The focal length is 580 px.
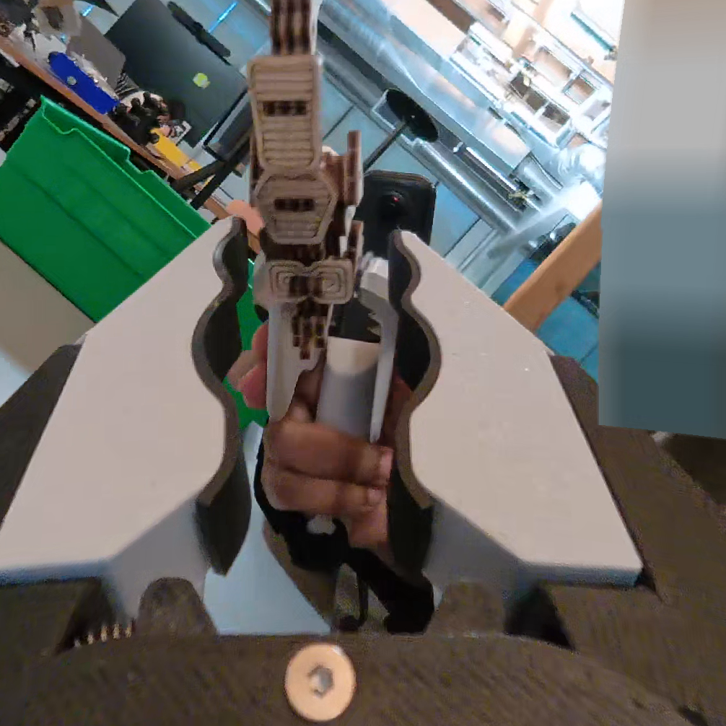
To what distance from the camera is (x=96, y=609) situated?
6.3 centimetres

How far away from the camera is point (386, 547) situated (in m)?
0.358

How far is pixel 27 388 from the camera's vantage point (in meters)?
0.084

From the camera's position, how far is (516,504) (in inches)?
2.91

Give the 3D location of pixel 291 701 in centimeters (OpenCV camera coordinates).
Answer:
(-0.6, 2.8, 5.3)

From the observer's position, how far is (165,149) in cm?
388.9

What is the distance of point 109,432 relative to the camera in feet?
0.257

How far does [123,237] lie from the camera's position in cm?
41.4

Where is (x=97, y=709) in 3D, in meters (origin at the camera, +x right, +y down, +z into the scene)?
(-0.022, 0.028, 0.052)

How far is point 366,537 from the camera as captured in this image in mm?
277

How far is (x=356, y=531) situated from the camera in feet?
0.899
